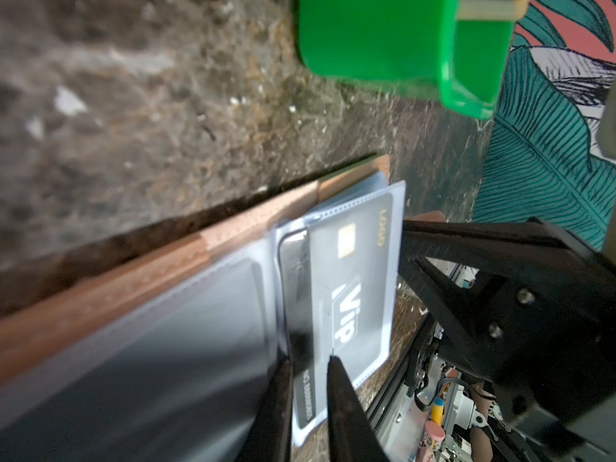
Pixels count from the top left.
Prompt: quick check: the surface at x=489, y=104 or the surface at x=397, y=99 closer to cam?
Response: the surface at x=489, y=104

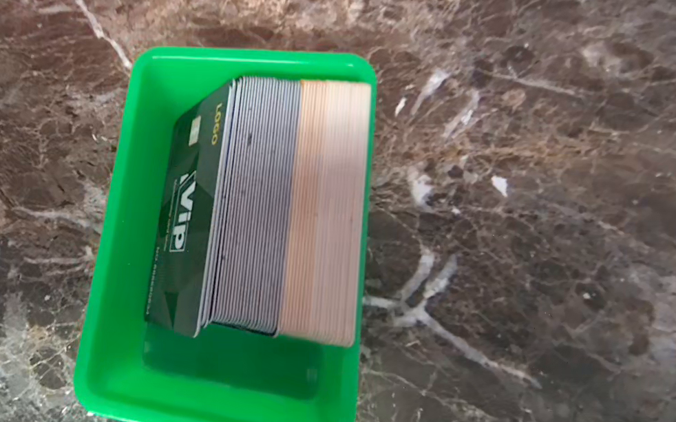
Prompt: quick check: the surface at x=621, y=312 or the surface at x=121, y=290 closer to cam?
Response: the surface at x=121, y=290

